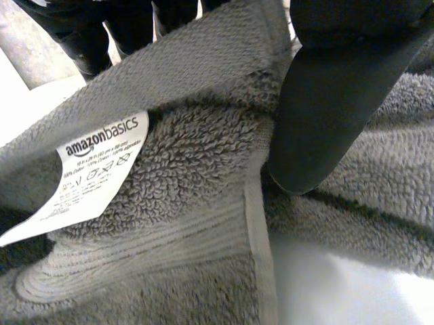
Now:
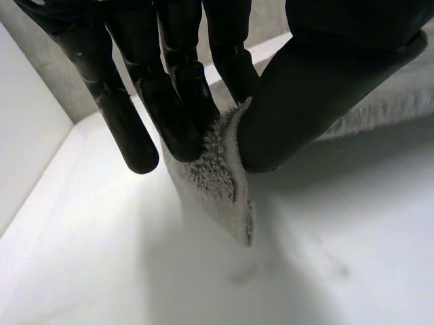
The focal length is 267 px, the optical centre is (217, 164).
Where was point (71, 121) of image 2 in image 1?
[27, 88]
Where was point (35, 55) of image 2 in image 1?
out of view
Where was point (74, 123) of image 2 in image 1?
[30, 89]
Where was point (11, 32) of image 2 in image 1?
out of view
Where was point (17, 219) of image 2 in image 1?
out of view
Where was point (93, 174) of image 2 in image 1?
out of view
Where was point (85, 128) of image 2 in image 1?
[32, 97]
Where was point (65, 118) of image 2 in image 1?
[18, 84]
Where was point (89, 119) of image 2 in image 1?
[42, 88]
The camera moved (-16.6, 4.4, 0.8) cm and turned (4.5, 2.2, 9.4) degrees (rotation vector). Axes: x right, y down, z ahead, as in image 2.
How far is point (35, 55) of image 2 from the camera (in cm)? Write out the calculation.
In image 1: out of view, so can't triangulate
Depth ≈ 56.7 cm
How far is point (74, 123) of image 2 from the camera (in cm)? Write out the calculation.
In image 1: (30, 89)
Lens distortion: small
Corrected for the turn = (30, 89) rotated by (-4.5, -2.2, -9.4) degrees = (9, 142)
Disparity in x = 9 − 74 = -65 px
Pixels from centre = 9 − 217 = -208 px
Depth = (focal length × move right − pixels from centre × move ahead) / disparity = (267 × (-16.6) − (-208) × 0.8) / (-65) = (-4432.2 − (-166.4)) / (-65) = -4265.8 / (-65) = 65.6 cm
